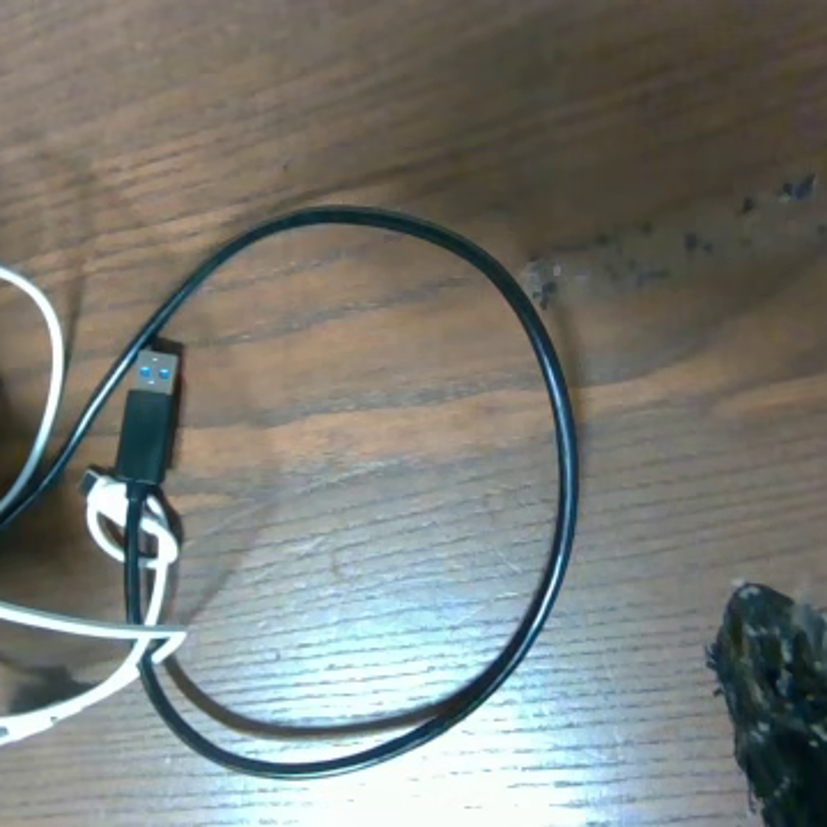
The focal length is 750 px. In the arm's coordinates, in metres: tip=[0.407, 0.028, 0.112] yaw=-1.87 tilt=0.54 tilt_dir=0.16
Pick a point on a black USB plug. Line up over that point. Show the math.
Black USB plug: at (148, 433)
Going straight down, the gripper lands at: (433, 557)
Error right in the image ≈ -0.085 m
Error up in the image ≈ 0.034 m
Image right, in the arm's axes = (cos(yaw), sin(yaw)) = (cos(-1.87), sin(-1.87)) = (-0.295, -0.956)
Image up, in the arm's axes = (-sin(yaw), cos(yaw)) = (0.956, -0.295)
Move = error right · image right + error up · image up = -0.085 · (-0.295, -0.956) + 0.034 · (0.956, -0.295) = (0.058, 0.071) m
Goal = tip + move = (0.407, 0.028) + (0.058, 0.071) = (0.465, 0.099) m
Length of the move = √(0.058² + 0.071²) = 0.092 m
Lined up to begin with (within 0.02 m)? 0.092 ≥ 0.02, so no
